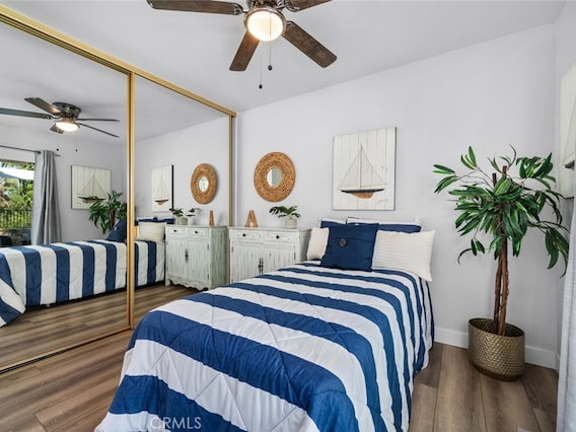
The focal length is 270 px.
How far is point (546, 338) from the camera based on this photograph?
6.77 feet

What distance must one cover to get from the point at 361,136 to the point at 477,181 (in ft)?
3.75

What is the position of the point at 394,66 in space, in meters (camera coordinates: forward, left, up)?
(2.71, -1.06, 1.48)

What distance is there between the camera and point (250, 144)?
383cm

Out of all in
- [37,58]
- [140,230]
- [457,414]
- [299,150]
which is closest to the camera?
[457,414]

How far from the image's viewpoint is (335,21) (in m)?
2.10

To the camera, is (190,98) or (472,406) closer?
(472,406)

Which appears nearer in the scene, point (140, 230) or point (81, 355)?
point (81, 355)

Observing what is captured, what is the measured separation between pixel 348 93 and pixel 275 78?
0.81m

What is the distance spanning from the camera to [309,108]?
3296 mm

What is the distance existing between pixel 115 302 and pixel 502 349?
3239 millimetres

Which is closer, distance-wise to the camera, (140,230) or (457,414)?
(457,414)

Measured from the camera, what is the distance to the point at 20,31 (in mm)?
2023

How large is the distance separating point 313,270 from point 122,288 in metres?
1.91

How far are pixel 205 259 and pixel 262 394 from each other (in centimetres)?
282

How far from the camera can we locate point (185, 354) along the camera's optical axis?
46.7 inches

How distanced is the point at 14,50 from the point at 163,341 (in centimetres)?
249

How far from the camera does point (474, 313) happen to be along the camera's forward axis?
7.66ft

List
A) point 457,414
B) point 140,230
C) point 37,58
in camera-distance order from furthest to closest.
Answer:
point 140,230, point 37,58, point 457,414

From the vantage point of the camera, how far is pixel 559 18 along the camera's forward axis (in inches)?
78.9

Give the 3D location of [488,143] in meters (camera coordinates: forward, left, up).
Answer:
(2.29, -1.68, 0.61)

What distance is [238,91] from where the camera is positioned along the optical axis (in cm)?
330

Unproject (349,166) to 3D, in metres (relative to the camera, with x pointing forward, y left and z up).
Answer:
(2.97, -0.66, 0.53)
